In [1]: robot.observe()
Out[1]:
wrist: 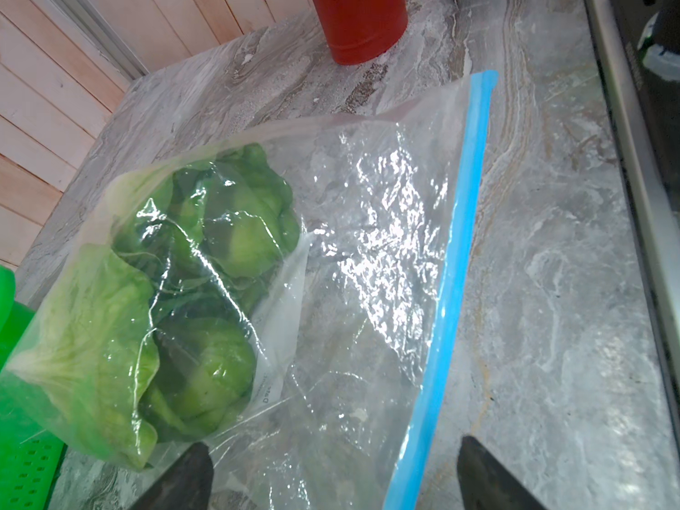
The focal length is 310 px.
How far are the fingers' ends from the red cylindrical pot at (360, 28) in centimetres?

35.8

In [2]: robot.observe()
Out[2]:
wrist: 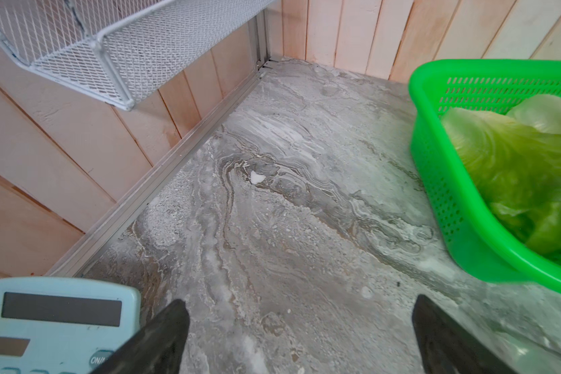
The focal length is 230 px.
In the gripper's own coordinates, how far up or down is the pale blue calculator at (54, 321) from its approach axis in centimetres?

down by 7.9

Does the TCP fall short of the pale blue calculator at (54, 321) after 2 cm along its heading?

yes

